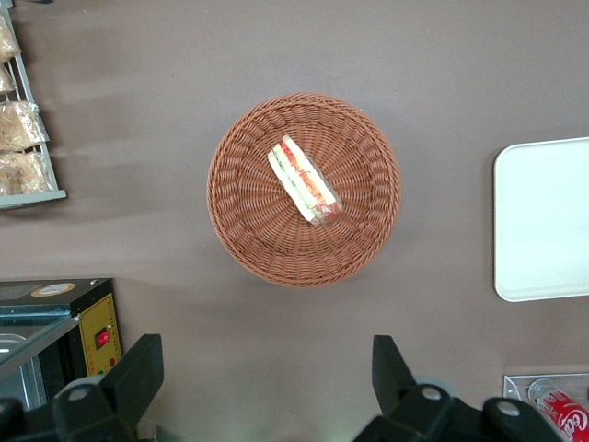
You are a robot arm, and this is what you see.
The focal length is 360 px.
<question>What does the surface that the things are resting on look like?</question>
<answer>It is a plain, smooth grey-brown surface.</answer>
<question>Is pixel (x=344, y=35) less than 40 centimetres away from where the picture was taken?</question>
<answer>No.</answer>
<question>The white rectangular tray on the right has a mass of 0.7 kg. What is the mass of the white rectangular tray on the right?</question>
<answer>The white rectangular tray has a mass of 0.7 kg.</answer>
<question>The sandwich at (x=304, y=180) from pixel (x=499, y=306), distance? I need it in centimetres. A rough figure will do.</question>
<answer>42</answer>
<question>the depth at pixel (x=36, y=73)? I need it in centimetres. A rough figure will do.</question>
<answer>57</answer>
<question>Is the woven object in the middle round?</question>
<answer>Yes, it is round.</answer>
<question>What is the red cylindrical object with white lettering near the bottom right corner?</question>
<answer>It is a red drink can.</answer>
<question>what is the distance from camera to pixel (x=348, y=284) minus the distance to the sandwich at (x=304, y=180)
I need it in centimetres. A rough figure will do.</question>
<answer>13</answer>
